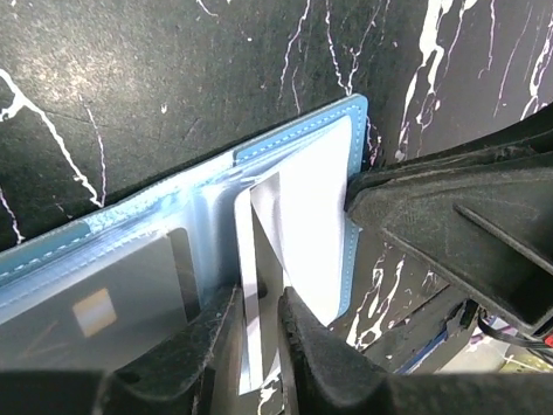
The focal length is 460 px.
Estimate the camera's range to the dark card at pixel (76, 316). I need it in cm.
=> The distance between the lens and the dark card at pixel (76, 316) is 10.5 cm.
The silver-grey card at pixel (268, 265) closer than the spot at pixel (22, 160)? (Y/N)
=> N
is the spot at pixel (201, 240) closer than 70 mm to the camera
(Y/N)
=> N
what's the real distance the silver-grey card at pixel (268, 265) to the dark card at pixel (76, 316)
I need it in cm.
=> The direct distance between the silver-grey card at pixel (268, 265) and the dark card at pixel (76, 316) works out to 6.1 cm.
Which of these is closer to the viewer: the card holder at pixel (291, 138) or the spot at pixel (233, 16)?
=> Between the spot at pixel (233, 16) and the card holder at pixel (291, 138), the nearer to the camera turns out to be the spot at pixel (233, 16).
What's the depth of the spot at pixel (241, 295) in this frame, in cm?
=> The z-distance from the camera to the spot at pixel (241, 295) is 13.5 cm.
